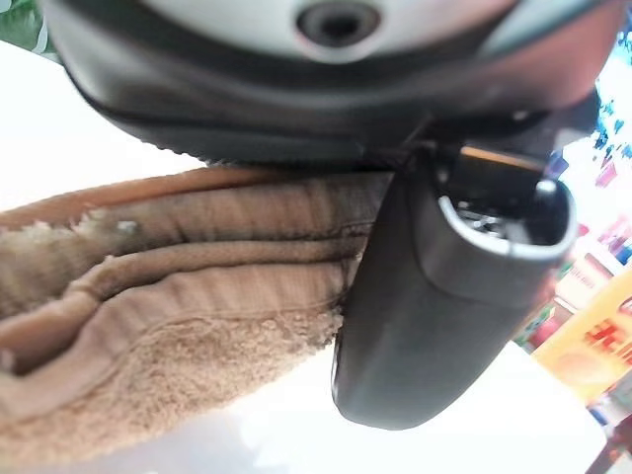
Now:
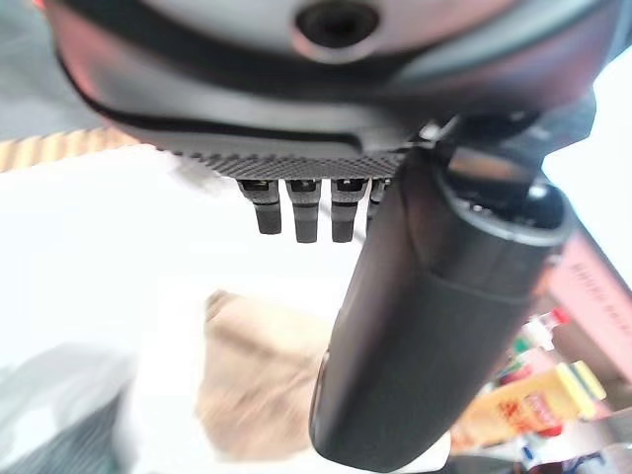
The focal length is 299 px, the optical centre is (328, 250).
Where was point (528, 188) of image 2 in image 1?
on the gripper
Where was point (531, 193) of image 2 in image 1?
on the gripper
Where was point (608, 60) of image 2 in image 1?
on the gripper
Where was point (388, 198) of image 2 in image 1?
on the gripper
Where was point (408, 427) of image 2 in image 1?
on the gripper
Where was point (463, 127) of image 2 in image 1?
on the gripper
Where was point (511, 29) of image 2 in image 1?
on the gripper
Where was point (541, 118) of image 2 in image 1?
on the gripper
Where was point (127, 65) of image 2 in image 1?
on the gripper
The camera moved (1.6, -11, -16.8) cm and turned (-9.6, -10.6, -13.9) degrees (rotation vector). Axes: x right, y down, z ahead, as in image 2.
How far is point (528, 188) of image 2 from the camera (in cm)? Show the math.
Same point in image 1: it moves with the camera, so can't triangulate
Estimated depth ≈ 6.0 cm
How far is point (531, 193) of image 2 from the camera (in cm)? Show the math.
Same point in image 1: it moves with the camera, so can't triangulate
Estimated depth ≈ 6.0 cm
